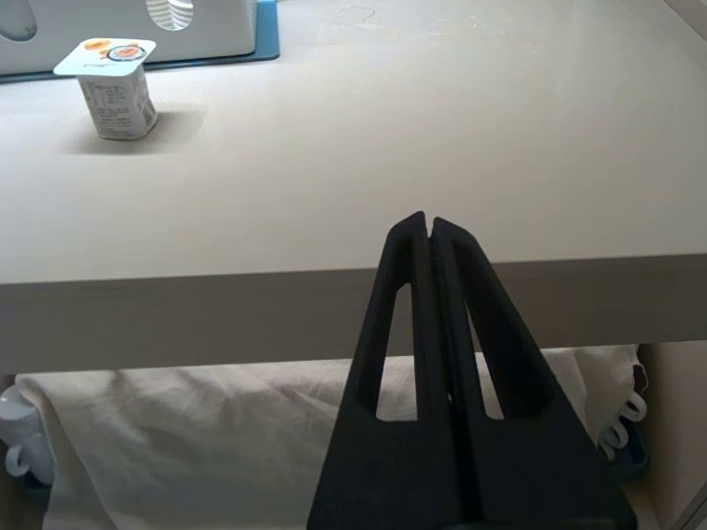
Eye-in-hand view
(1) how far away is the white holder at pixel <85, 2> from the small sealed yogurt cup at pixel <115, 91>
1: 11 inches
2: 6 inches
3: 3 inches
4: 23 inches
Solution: 2
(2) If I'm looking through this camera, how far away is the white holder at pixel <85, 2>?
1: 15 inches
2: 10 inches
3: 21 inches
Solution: 3
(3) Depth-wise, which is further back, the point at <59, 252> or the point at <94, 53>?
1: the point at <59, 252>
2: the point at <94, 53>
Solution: 2
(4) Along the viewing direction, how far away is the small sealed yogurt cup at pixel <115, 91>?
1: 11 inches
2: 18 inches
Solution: 2
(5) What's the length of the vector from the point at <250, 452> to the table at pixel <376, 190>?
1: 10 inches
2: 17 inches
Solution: 2
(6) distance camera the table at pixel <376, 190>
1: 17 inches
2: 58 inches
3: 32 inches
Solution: 1
